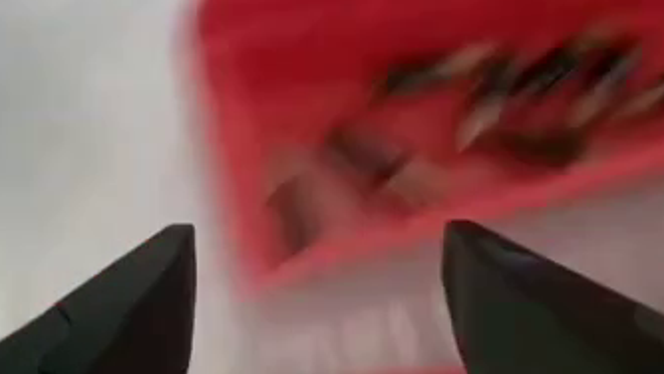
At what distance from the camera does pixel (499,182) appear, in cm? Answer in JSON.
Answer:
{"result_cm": 27.6}
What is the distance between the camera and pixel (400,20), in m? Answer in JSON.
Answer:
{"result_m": 0.251}
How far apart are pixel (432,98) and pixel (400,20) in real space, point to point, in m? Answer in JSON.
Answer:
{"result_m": 0.046}
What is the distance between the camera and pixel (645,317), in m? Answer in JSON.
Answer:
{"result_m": 0.077}
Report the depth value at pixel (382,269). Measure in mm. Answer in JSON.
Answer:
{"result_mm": 264}
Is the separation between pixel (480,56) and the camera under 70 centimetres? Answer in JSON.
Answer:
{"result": true}
